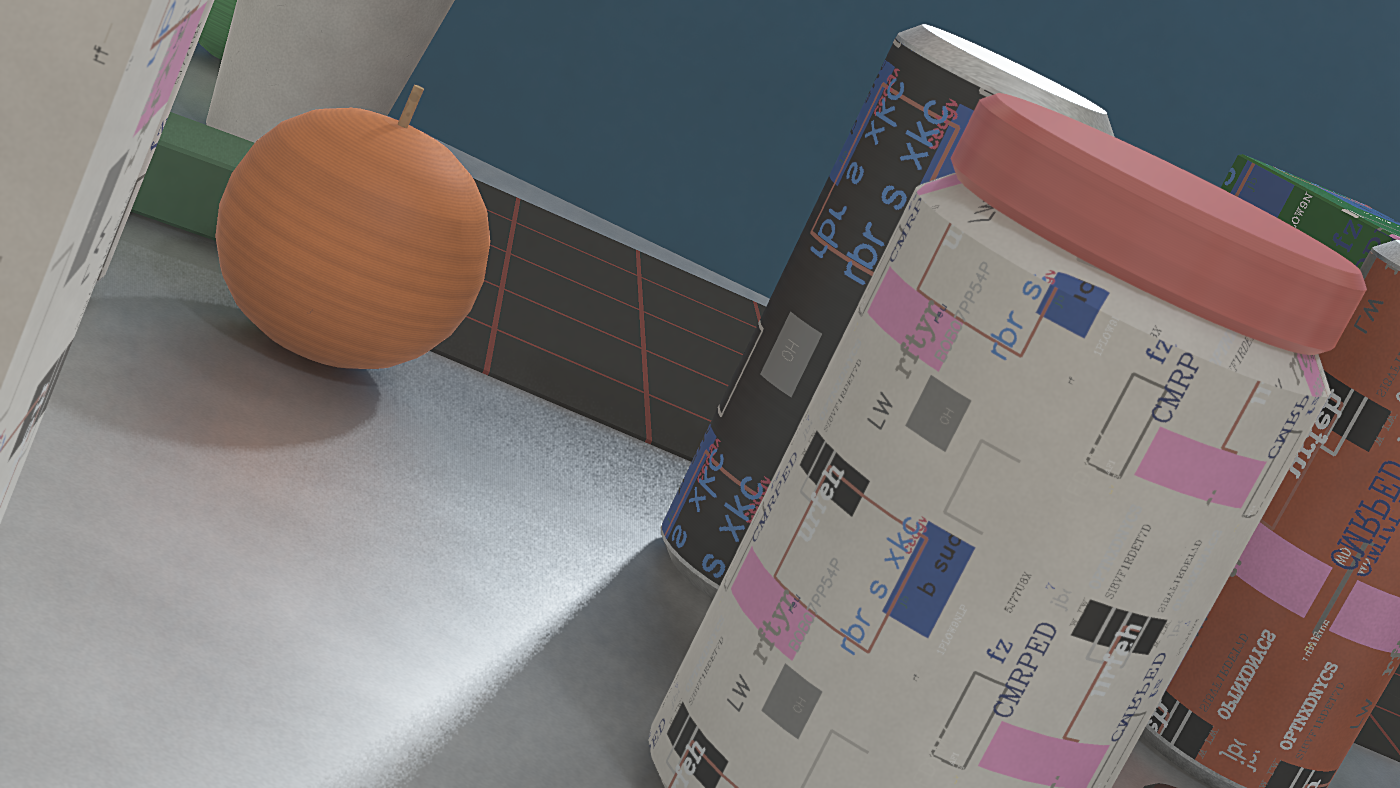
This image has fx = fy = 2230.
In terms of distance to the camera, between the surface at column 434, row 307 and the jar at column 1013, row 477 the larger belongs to the surface at column 434, row 307.
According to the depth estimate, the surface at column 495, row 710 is 0.400 metres from the camera.
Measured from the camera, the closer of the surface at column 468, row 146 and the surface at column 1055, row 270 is the surface at column 1055, row 270.
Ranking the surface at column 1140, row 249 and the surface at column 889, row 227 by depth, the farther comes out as the surface at column 889, row 227.
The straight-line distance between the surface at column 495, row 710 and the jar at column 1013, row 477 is 0.108 metres.
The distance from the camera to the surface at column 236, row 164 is 0.583 metres.
